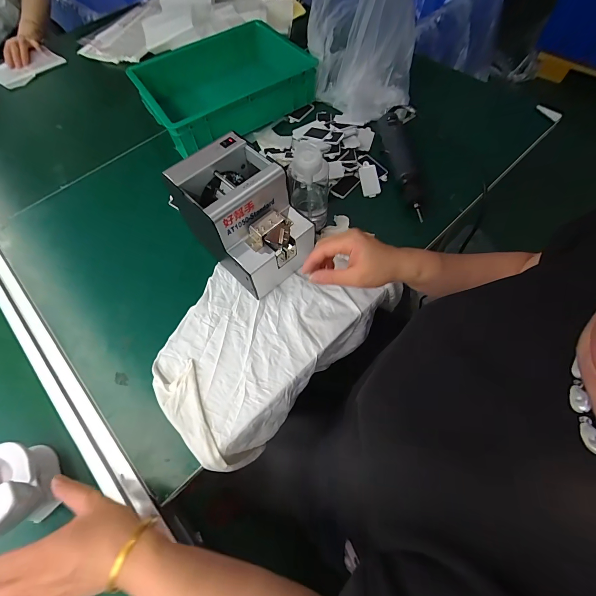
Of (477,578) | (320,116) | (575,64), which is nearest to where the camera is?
(477,578)

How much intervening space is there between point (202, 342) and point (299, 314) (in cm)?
15.1

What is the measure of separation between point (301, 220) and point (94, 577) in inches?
17.48

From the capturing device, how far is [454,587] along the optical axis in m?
0.152

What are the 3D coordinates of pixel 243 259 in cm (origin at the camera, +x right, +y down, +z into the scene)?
(-7.6, -5.3, 43.4)

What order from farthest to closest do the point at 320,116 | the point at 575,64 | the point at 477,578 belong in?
the point at 575,64
the point at 320,116
the point at 477,578

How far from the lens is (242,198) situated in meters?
0.405

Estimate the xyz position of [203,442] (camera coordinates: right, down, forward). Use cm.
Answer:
(-12.0, 18.4, 39.6)

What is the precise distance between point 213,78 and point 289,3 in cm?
33.7

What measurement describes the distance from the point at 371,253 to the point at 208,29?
0.799 m

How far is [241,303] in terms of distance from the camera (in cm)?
49.0

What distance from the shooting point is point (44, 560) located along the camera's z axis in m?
0.270

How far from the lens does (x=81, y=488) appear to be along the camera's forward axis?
1.077ft

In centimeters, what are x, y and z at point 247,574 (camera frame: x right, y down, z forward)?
(-5.0, 27.4, 30.9)

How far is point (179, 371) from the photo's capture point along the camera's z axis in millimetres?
444

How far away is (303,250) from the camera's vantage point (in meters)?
0.499

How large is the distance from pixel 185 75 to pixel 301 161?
0.488 m

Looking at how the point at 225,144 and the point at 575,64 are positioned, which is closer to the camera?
the point at 225,144

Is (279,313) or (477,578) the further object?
(279,313)

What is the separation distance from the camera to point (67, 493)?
31.8cm

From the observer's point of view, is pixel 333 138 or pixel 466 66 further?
pixel 466 66

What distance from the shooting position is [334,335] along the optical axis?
0.463 meters

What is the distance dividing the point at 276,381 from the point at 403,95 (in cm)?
64.0
